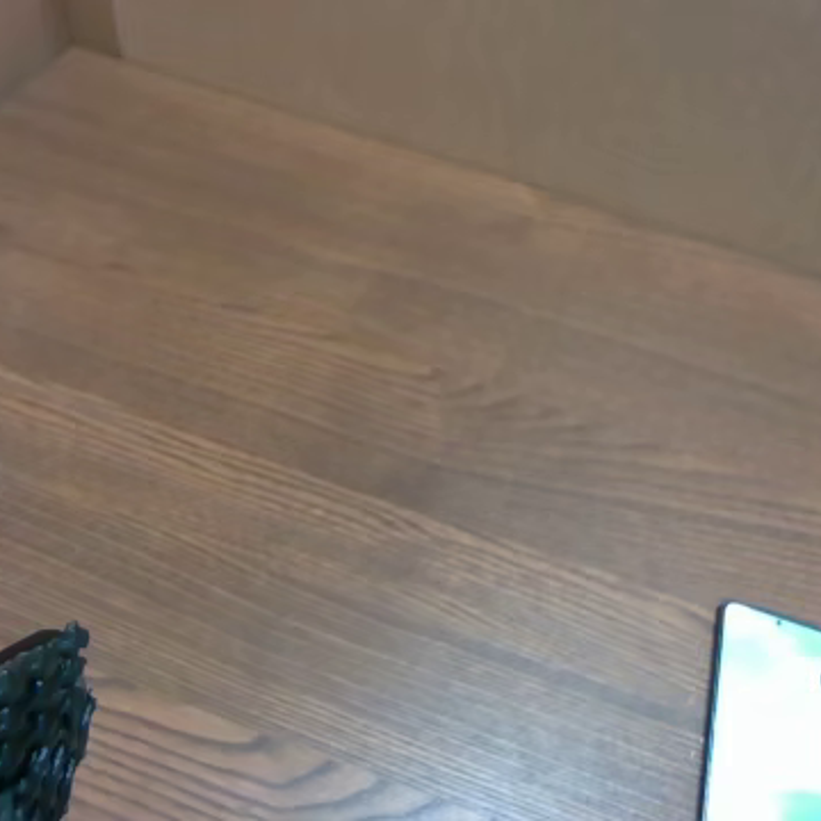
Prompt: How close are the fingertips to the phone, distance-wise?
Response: 435 mm

